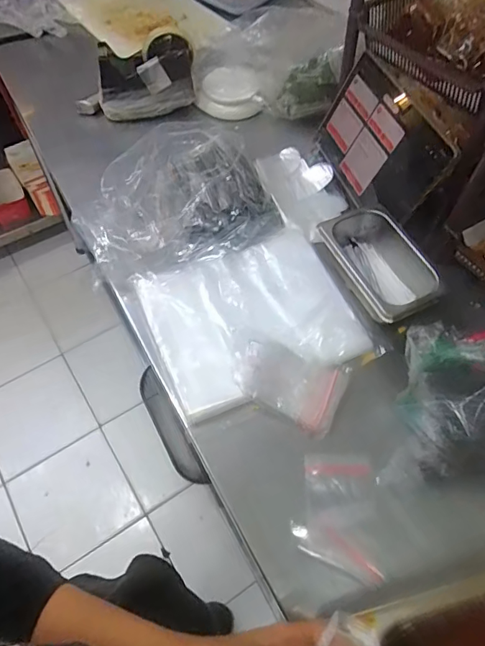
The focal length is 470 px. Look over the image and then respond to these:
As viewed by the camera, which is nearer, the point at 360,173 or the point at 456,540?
the point at 456,540

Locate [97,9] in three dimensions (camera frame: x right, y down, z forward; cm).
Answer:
(-31.9, -69.4, 103.5)

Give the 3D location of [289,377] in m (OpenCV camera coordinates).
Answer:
(0.057, 0.066, 0.565)

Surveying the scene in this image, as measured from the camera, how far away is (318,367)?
0.575m

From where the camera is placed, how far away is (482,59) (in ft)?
2.034

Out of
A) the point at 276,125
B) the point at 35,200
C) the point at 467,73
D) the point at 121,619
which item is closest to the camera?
the point at 121,619

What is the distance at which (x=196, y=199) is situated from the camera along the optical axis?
0.660 m

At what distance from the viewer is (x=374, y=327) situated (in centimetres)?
62.9

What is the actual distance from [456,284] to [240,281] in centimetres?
30.7

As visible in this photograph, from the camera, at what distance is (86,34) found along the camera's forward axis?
39.94 inches

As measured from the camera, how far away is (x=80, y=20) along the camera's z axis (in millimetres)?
1032

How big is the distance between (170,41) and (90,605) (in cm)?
78.5

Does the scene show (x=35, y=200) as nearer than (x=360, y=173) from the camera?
No

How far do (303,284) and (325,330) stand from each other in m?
0.083

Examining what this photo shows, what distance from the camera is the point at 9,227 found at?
1.709 m

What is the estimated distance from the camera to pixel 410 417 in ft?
1.693

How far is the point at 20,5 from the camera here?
1.048 m

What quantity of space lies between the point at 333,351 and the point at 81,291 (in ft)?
4.740

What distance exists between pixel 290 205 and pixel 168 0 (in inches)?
26.30

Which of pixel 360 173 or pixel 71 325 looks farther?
pixel 71 325

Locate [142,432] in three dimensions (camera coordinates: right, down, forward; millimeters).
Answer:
(-321, 349, 1497)

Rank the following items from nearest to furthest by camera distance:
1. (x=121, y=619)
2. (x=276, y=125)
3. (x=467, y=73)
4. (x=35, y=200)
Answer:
(x=121, y=619)
(x=467, y=73)
(x=276, y=125)
(x=35, y=200)

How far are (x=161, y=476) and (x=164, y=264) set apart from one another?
94.9 centimetres
